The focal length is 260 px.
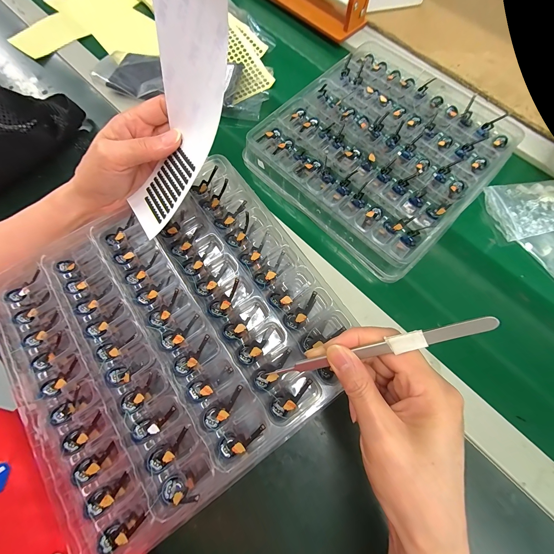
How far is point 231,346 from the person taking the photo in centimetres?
21.9

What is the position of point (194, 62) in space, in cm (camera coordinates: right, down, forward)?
(-5.7, -14.8, 17.6)

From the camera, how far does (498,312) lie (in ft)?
1.973

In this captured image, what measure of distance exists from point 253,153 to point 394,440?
1.093 ft

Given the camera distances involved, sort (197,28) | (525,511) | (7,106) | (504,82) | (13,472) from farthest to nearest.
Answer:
(504,82)
(7,106)
(525,511)
(13,472)
(197,28)

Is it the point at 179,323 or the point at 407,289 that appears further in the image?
the point at 407,289

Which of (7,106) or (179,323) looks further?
(7,106)

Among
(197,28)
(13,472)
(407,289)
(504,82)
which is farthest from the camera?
(407,289)

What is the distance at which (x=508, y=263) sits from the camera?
1.002 ft

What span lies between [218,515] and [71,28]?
2.580ft

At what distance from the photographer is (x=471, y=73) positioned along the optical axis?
381mm

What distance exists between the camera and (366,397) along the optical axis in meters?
0.157

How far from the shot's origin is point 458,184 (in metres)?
0.310

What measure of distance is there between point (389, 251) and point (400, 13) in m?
0.458

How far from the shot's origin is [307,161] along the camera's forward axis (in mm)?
326

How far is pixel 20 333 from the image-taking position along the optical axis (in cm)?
22.5

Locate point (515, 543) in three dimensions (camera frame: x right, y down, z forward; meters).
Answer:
(0.214, 0.239, 0.230)

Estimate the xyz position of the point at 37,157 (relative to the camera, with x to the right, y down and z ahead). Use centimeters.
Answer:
(-31.0, -15.5, 33.0)

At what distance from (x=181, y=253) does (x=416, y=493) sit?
9.55 inches

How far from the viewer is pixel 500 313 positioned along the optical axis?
0.599 metres

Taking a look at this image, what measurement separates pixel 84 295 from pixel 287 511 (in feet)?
0.914

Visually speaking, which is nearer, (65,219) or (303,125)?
(65,219)

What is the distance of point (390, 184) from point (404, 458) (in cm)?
28.7
